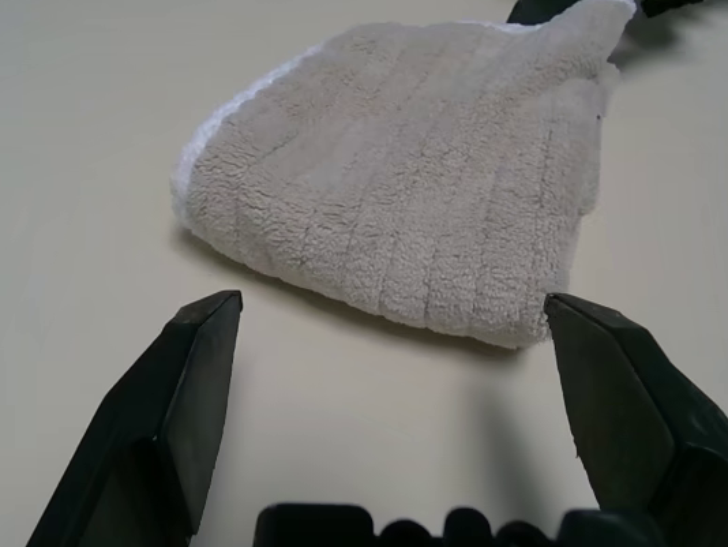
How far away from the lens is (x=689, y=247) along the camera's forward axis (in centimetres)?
21.1

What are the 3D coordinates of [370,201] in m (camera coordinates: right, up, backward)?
(0.002, 0.023, -0.169)

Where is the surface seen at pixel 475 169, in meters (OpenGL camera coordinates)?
(0.036, 0.033, -0.173)

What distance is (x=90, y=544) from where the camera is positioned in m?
0.062

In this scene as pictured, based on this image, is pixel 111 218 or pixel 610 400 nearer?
pixel 610 400

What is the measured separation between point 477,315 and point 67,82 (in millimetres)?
270

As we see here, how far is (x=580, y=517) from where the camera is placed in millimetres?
64

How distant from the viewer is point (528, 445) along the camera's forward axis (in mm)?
158

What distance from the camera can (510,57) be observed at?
211 mm

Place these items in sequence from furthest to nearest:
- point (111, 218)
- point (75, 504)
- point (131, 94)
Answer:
1. point (131, 94)
2. point (111, 218)
3. point (75, 504)

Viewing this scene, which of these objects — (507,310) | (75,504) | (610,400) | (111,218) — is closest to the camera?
(75,504)

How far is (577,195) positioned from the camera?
16.6cm

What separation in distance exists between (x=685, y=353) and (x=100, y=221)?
0.221 meters

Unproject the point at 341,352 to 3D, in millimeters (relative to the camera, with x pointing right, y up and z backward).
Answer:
(-7, -25, -174)

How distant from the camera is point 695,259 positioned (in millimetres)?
206

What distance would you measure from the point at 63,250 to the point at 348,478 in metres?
0.143

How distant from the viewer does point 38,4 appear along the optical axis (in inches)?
14.36

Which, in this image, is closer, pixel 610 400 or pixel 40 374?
pixel 610 400

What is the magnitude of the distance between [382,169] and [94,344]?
0.112 m

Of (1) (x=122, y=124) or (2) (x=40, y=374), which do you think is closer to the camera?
(2) (x=40, y=374)

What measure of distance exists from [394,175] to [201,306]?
0.088m

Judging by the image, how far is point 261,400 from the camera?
16.2 centimetres
